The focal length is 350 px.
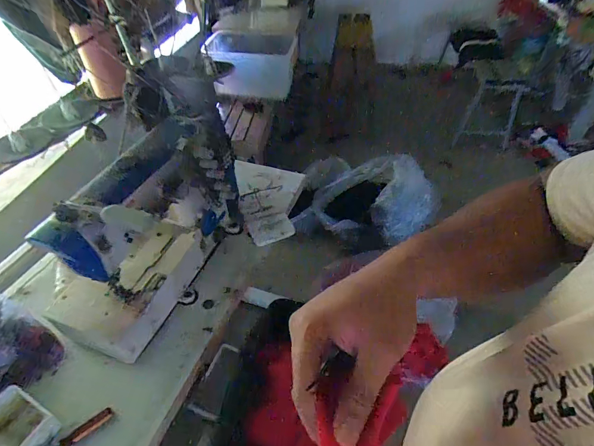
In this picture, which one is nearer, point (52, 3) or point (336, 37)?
point (52, 3)

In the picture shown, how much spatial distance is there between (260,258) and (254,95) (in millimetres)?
1185

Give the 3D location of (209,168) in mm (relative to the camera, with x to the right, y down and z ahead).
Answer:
(-185, -115, 730)

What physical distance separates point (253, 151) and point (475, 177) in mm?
1075

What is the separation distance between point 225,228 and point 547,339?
73.7cm

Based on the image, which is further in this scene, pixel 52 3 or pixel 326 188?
pixel 326 188

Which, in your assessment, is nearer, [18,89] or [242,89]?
[18,89]

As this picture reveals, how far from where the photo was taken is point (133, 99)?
0.737 meters

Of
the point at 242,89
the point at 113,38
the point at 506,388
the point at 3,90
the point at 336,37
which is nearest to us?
the point at 506,388

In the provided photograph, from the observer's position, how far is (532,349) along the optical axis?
243mm

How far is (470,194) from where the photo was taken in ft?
5.282

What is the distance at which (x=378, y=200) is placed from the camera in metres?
1.592

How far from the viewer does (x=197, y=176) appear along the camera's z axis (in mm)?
733

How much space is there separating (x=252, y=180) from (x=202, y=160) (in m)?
0.374

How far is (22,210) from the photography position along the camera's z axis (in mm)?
1014

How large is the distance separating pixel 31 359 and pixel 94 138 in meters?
0.507

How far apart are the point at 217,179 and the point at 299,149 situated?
1.263 metres

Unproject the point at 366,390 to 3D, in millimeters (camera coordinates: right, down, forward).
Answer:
(45, 109, 224)

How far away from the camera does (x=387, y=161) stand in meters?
1.729

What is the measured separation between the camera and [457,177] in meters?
1.577

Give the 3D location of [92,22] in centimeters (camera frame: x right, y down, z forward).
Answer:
(-43.6, -42.6, 73.7)

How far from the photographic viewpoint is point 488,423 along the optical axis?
25.5 cm

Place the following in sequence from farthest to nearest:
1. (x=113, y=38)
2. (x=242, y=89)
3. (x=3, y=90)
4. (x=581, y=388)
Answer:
1. (x=242, y=89)
2. (x=3, y=90)
3. (x=113, y=38)
4. (x=581, y=388)
